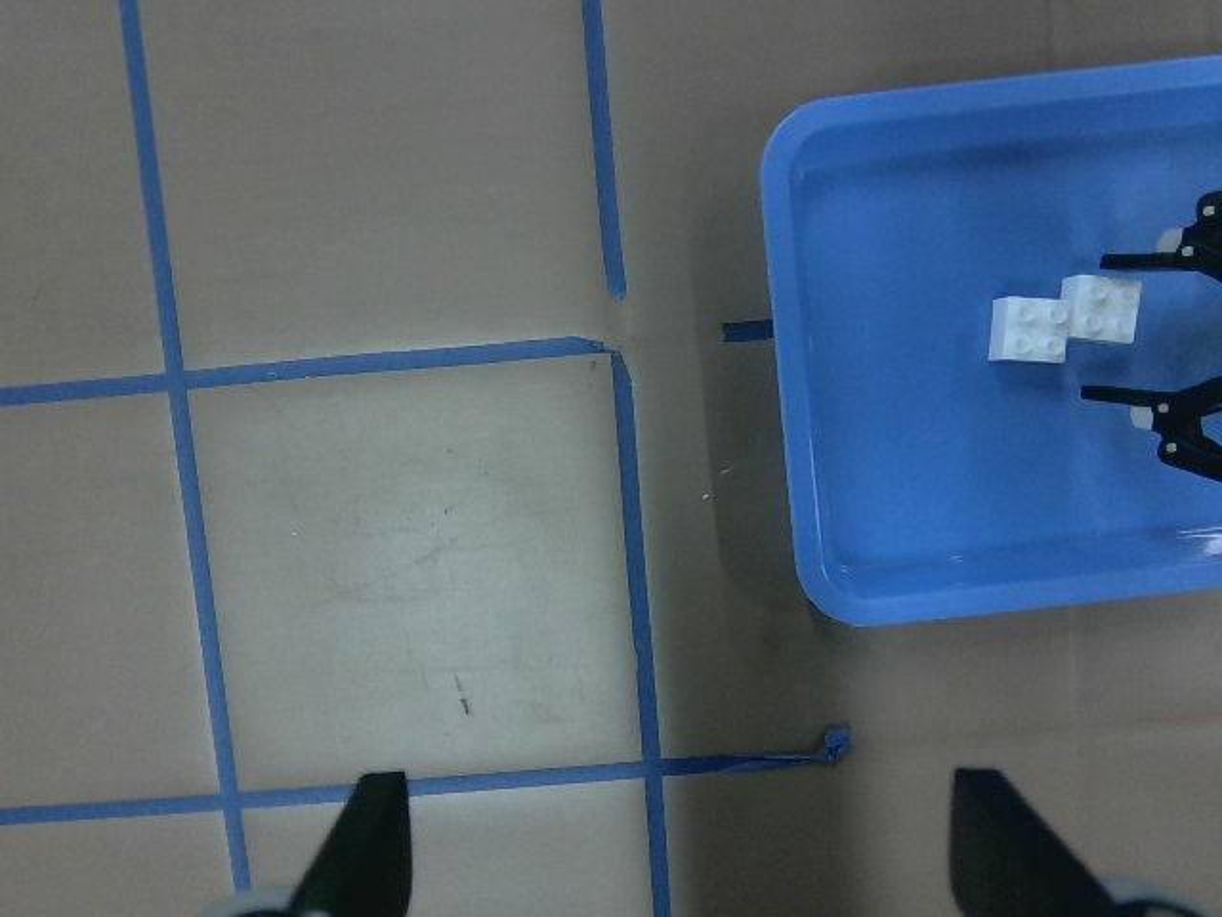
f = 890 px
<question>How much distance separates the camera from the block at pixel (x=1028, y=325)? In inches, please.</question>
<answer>17.9 inches</answer>
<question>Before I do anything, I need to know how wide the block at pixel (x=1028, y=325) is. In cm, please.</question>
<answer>3.7 centimeters</answer>
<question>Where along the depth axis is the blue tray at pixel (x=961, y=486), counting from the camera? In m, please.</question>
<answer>0.483 meters</answer>
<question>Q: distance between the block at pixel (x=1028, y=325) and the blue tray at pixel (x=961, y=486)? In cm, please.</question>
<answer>9.1 centimeters</answer>
